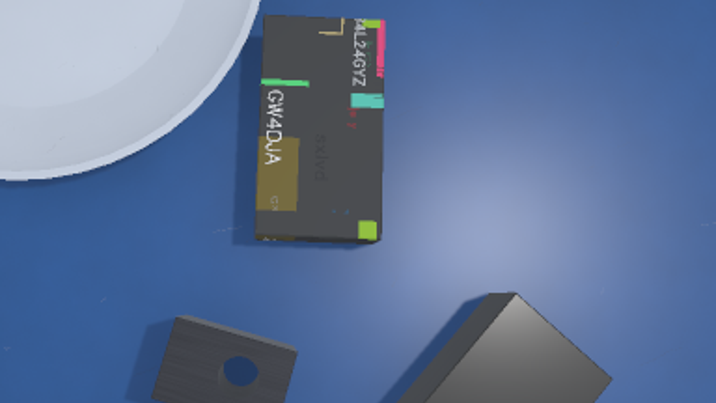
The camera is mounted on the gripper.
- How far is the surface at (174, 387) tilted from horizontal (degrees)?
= 0
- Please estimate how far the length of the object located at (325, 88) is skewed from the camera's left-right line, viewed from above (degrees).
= 89
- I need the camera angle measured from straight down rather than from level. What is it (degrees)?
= 10
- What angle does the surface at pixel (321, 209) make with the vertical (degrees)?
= 90
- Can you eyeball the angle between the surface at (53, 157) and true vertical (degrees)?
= 65
